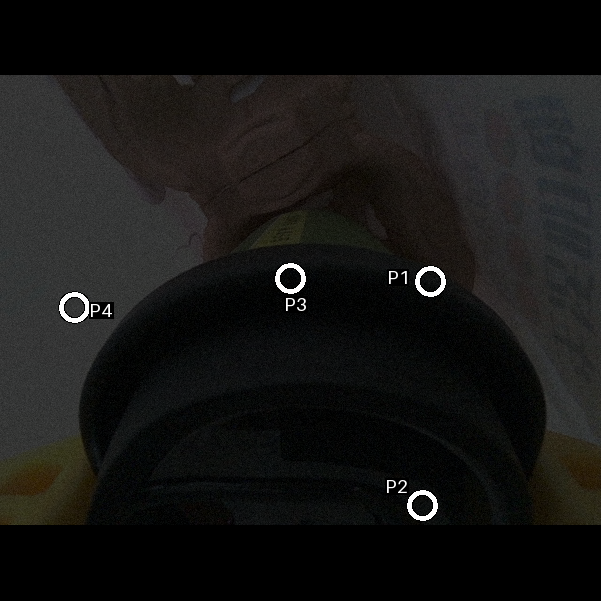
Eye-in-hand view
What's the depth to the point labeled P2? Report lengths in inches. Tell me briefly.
Maybe 2.9 inches.
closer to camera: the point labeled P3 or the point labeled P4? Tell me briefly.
Should be the point labeled P3.
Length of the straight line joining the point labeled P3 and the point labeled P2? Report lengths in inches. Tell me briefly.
2.1 inches
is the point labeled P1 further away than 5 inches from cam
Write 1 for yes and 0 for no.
0
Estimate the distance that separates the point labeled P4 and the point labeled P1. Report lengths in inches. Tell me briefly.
roughly 9.0 inches
